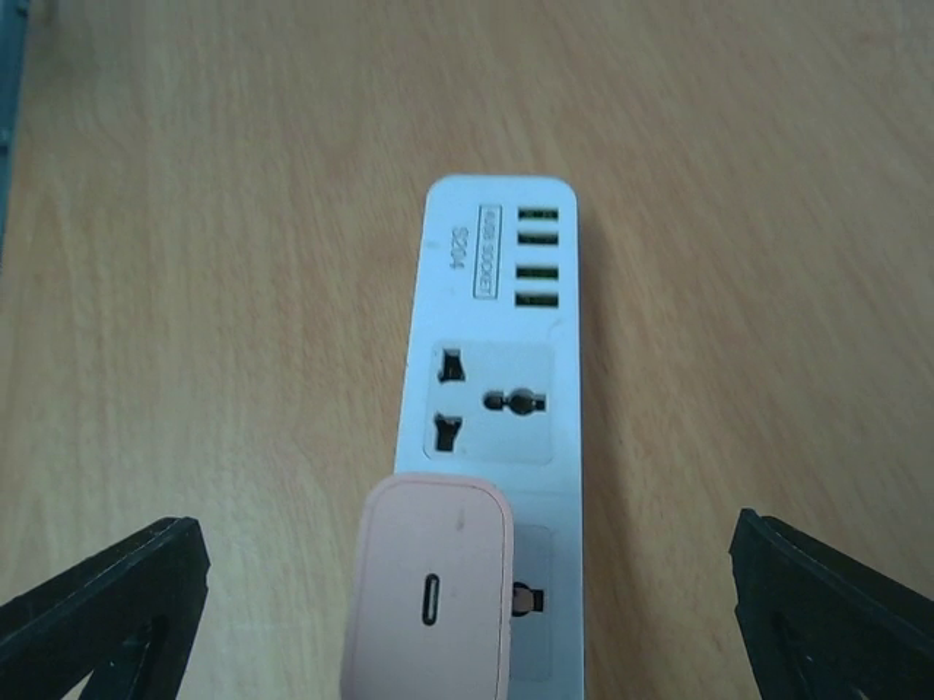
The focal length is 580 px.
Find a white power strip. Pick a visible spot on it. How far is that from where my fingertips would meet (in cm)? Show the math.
Where the fingertips would meet: at (466, 549), depth ~ 9.5 cm
White power strip: at (491, 397), depth ~ 16.0 cm
Ahead = object depth - fingertip depth = 16.0 - 9.5 = 6.5 cm
Right of the fingertips ~ 0.7 cm
Down from the fingertips ~ -2.0 cm
Straight-line distance = sqrt(ahead**2 + right**2 + down**2) = sqrt(6.5**2 + 0.7**2 + (-2.0)**2) = 6.8 cm
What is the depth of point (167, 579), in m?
0.084
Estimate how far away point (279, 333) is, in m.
0.203
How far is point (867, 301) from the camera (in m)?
0.196
